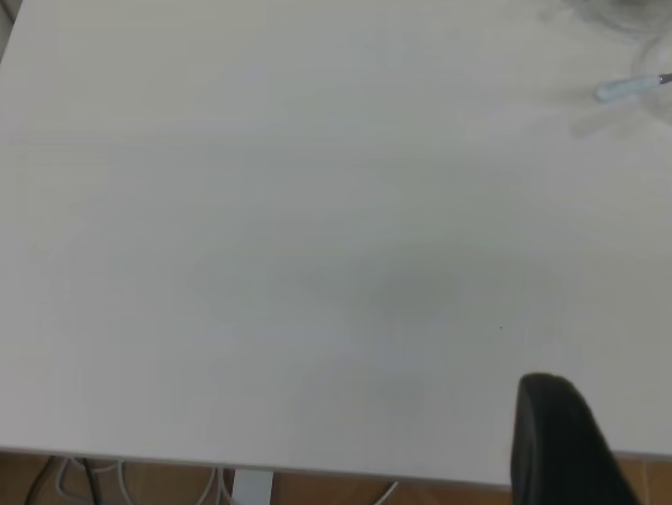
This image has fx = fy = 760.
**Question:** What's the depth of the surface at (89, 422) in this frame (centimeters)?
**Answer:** around 46.6 cm

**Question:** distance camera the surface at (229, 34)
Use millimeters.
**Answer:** around 586 mm

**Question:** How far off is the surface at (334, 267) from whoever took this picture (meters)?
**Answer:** around 0.500 m

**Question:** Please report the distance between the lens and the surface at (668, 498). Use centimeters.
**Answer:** around 112.8 cm

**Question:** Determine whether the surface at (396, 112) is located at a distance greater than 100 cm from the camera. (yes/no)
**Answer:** no

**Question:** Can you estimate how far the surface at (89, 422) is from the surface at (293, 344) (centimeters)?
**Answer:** around 13.1 cm

